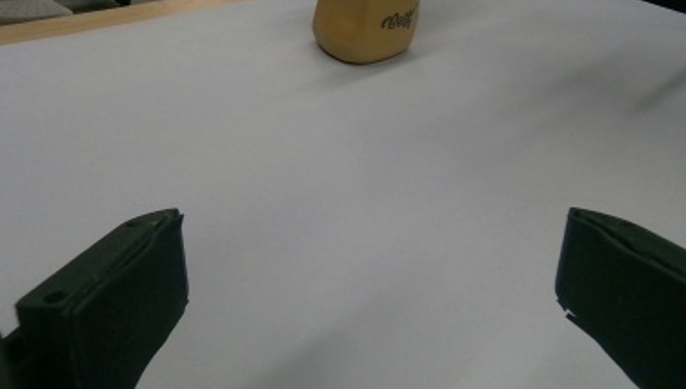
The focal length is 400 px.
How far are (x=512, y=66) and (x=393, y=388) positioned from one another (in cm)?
29.3

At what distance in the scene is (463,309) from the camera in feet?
0.537

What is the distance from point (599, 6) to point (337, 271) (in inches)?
19.84

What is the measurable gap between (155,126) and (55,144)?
0.053 metres

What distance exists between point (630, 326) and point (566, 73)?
12.63 inches

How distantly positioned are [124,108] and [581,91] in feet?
1.090

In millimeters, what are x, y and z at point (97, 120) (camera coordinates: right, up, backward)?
(-148, 44, -230)

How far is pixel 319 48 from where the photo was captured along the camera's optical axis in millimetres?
326

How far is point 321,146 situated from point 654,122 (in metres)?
0.245

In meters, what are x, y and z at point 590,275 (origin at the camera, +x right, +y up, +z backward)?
(0.049, -0.016, -0.079)

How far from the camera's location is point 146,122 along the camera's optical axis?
0.234 m

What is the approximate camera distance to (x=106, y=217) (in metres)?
0.179

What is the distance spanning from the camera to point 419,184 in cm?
21.7

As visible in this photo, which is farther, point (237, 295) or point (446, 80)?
point (446, 80)

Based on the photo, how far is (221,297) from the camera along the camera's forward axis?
156 millimetres

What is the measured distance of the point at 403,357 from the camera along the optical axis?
0.146 m

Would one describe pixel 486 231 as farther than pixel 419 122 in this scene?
No

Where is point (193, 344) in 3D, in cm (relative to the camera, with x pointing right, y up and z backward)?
(-5.5, -5.5, -14.1)

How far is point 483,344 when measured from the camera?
15.3 centimetres

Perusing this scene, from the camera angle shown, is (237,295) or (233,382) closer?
(233,382)

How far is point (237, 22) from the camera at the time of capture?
35.0 cm

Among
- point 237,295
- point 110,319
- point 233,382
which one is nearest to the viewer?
point 110,319

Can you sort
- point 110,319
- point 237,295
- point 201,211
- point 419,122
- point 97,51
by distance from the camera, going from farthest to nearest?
point 97,51
point 419,122
point 201,211
point 237,295
point 110,319
